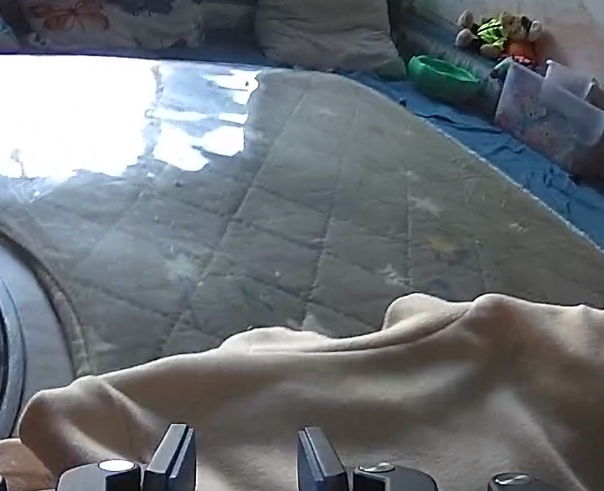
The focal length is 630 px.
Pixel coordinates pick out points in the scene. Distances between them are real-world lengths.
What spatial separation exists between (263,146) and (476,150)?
1365mm

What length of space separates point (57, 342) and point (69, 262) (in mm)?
56

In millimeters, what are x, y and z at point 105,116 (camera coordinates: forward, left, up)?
(430, 141, 95)

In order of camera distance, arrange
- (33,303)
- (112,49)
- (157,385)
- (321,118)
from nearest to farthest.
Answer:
(157,385)
(33,303)
(321,118)
(112,49)

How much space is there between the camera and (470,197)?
0.522 metres

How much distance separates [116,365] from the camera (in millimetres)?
230

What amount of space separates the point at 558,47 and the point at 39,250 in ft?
7.384

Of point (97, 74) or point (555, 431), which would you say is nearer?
point (555, 431)

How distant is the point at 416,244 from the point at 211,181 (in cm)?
14.1

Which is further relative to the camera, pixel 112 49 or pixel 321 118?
pixel 112 49

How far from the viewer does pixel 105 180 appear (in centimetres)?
35.5

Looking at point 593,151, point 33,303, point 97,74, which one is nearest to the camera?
point 33,303

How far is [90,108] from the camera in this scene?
435 millimetres

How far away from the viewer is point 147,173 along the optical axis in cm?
37.7

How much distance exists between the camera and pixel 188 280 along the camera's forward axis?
298 mm

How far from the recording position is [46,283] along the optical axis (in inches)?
10.36

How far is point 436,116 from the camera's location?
73.38 inches

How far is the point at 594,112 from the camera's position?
5.897ft

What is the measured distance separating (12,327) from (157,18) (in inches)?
66.47

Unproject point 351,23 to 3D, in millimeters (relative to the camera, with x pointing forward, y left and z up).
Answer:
(2156, -189, 806)

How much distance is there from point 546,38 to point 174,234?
220.1cm

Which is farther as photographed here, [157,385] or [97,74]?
[97,74]

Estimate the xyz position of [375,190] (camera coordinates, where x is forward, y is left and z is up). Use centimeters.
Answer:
(46.3, -5.5, 4.1)
